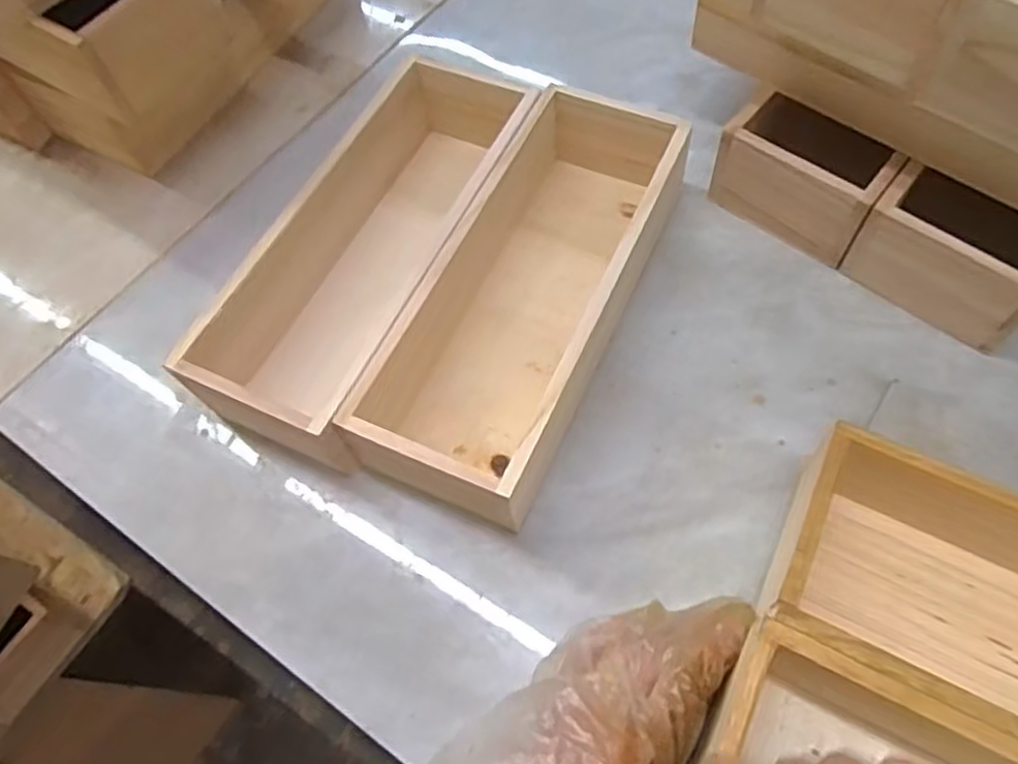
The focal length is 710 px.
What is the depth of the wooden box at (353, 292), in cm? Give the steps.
Opposite edges: (433, 63), (251, 433)
Physical span ≈ 26.4 cm
Apparent span = √((433 − 251)² + (433 − 63)²) = 412 px
Depth = focal length × physical span / apparent span = 710 × 26.4 / 412 = 45.5 cm
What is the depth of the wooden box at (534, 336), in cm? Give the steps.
Opposite edges: (611, 100), (422, 493)
Physical span ≈ 26.1 cm
Apparent span = √((611 − 422)² + (493 − 100)²) = 436 px
Depth = focal length × physical span / apparent span = 710 × 26.1 / 436 = 42.5 cm
